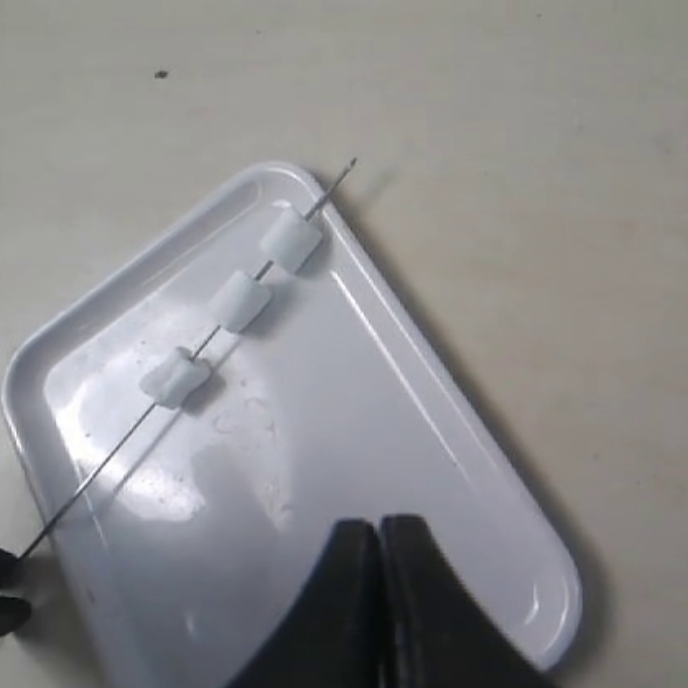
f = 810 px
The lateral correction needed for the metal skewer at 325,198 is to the left.
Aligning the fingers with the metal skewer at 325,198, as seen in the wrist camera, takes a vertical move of 0.5 inches up.
